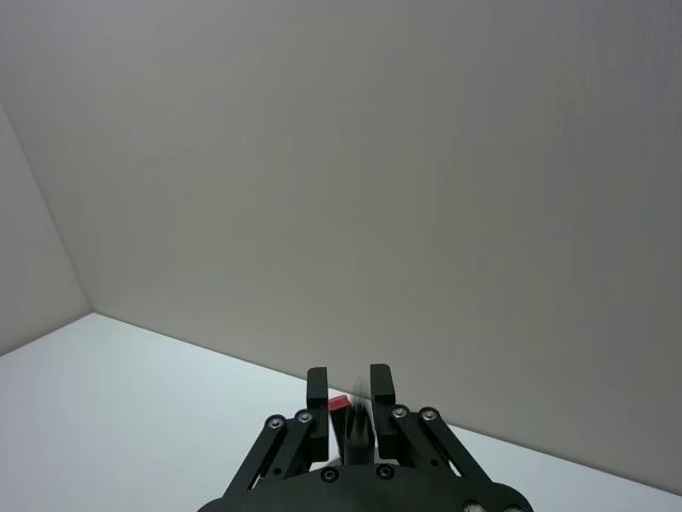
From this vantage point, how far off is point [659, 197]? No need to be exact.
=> 0.24 metres
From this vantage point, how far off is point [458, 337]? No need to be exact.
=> 0.37 metres
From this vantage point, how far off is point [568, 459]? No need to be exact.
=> 0.36 metres
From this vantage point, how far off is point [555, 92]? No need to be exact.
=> 0.25 metres
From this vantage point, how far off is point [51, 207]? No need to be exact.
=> 0.75 metres
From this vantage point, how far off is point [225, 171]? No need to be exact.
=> 0.45 metres
